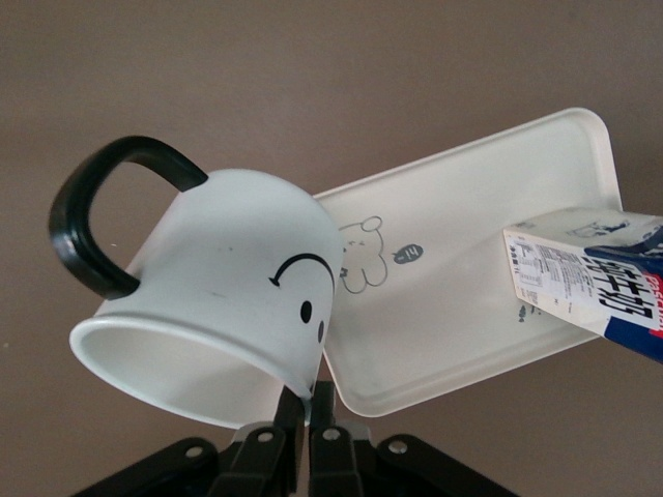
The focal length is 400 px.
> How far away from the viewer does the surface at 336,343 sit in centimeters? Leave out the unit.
37.7
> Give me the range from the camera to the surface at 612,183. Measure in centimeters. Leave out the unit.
36.9
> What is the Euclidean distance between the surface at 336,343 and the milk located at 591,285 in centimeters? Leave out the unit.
21.4
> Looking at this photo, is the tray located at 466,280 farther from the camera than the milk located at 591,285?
Yes
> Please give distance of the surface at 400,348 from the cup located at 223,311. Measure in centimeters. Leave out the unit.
28.4
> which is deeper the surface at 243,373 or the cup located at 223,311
surface at 243,373
